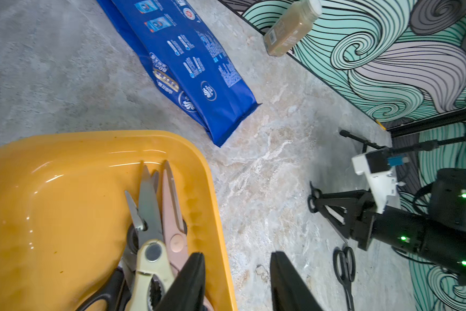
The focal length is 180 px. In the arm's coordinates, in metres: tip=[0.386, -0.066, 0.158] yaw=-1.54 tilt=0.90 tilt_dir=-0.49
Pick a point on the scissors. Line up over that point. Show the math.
Scissors: at (174, 225)
Spot straight below the gripper: (176, 236)
Offset right in the picture ≈ -0.003 m
Offset up in the picture ≈ 0.010 m
Picture right, in the arm's axes = (cos(yaw), sin(yaw)) = (cos(-1.54), sin(-1.54)) = (0.031, -1.000)
Picture up, in the arm's axes = (-sin(yaw), cos(yaw)) = (1.000, 0.031)
Move = offset right * picture right + offset up * picture up = -0.003 * (0.031, -1.000) + 0.010 * (1.000, 0.031) = (0.010, 0.003) m
Goal = tip + move = (0.386, -0.066) + (0.010, 0.003) = (0.396, -0.063) m
Distance to move = sqrt(0.010^2 + 0.003^2) = 0.010 m
Lined up already (within 0.02 m)? 0.010 < 0.02, so yes
